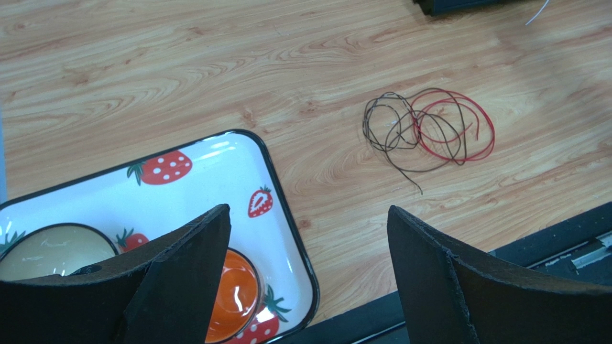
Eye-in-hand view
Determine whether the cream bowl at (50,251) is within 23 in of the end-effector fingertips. yep
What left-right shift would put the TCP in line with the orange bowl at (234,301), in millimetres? left by 71
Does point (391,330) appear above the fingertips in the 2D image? nope
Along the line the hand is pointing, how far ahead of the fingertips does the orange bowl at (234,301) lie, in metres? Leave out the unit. 0.012
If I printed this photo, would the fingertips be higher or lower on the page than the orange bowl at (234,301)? higher
